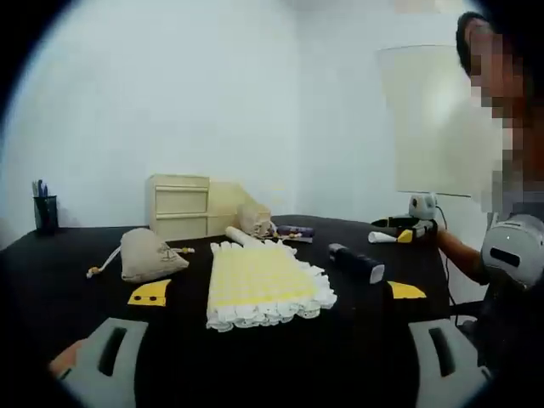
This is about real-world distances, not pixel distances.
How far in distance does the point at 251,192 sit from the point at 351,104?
2.120ft

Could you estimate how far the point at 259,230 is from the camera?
1.408 ft

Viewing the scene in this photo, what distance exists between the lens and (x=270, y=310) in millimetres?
133

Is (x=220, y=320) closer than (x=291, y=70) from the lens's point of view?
Yes

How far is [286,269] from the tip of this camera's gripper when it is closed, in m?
0.093

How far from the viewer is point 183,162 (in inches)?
21.58

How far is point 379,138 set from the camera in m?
0.650

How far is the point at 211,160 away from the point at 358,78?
31.67 inches

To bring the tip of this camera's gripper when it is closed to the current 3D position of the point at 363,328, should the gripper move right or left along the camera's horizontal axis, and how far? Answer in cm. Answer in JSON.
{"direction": "right", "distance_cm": 8.0}

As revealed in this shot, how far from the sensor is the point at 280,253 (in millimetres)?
268

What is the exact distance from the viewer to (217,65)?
0.567 m

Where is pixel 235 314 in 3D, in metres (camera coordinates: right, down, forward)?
(-0.033, 0.090, 0.123)

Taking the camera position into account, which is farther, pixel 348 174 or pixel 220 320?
pixel 348 174

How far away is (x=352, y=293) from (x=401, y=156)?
2.167 feet

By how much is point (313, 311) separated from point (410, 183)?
68.5 cm

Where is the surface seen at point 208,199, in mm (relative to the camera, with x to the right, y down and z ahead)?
(-161, -11, 413)

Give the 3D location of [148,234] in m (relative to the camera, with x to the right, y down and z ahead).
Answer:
(-0.181, 0.043, 0.206)

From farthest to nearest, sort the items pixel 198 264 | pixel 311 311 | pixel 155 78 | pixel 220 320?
1. pixel 155 78
2. pixel 198 264
3. pixel 311 311
4. pixel 220 320

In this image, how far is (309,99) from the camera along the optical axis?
885 millimetres

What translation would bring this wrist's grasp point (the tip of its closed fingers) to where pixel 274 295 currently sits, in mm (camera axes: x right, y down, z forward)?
(2, 36, 30)

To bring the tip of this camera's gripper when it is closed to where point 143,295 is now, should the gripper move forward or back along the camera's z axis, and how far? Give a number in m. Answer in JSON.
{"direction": "back", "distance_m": 0.054}

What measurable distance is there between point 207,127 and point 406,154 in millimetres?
791

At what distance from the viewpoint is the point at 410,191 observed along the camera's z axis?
0.569m

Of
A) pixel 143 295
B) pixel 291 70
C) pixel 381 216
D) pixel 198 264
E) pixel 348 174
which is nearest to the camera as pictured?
pixel 143 295

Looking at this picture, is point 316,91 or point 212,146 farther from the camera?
point 316,91

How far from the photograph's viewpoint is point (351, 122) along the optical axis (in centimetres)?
73.7

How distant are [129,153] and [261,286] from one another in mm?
554
